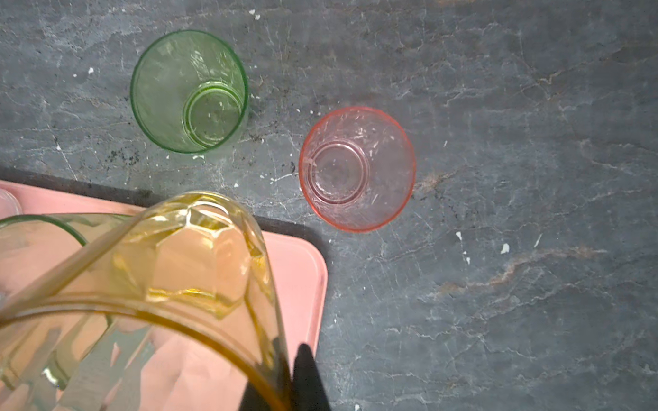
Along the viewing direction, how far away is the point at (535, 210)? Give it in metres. Around 0.350 m.
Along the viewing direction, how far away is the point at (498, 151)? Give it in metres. Around 0.341 m.
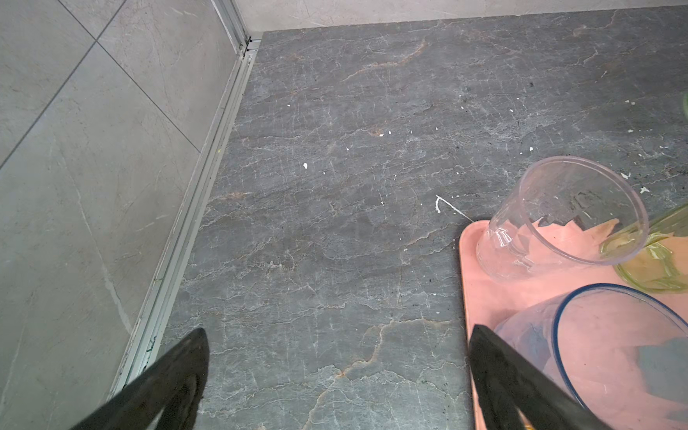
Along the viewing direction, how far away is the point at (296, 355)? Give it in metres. Around 0.314 m.
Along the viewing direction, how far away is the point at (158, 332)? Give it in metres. Around 0.341 m.
